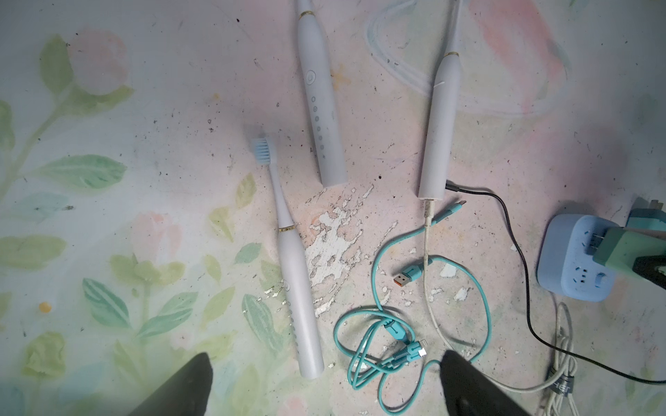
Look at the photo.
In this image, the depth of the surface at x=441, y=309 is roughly 10.8 inches.
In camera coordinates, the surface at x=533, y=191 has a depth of 11.4 inches.
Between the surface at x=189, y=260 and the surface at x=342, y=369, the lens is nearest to the surface at x=189, y=260.
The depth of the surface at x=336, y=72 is 8.7 inches.
